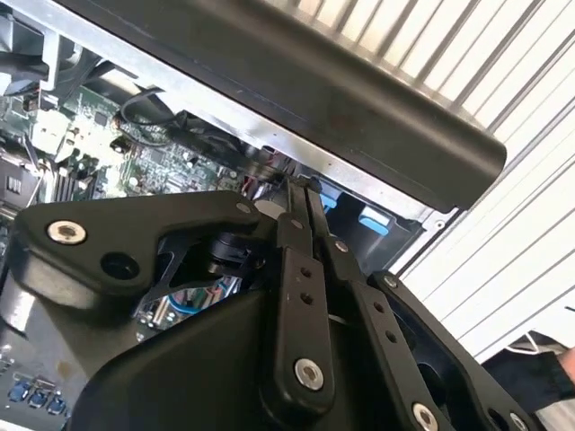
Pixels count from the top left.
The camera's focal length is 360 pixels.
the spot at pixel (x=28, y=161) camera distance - 35 centimeters
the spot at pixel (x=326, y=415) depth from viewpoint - 7 centimeters
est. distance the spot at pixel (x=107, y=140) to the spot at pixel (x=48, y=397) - 29 centimeters
